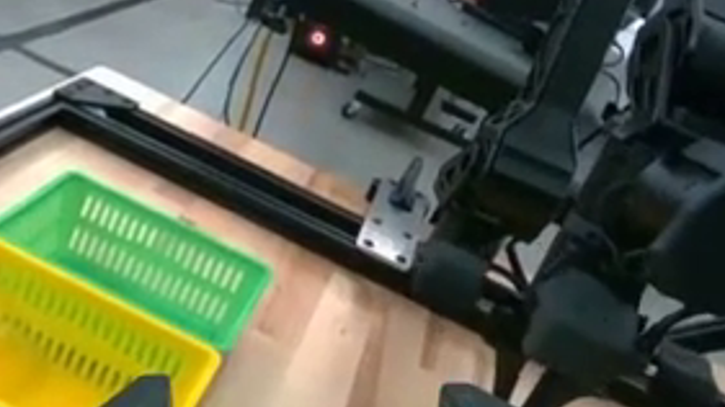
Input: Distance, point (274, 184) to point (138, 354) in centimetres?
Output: 34.2
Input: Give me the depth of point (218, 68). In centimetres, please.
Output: 367.9
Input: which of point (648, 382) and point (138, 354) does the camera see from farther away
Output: point (648, 382)
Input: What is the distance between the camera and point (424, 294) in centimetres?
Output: 70.2
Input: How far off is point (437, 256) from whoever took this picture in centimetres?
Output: 69.7
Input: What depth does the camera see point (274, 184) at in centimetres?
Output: 76.1
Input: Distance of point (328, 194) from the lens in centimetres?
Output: 82.3
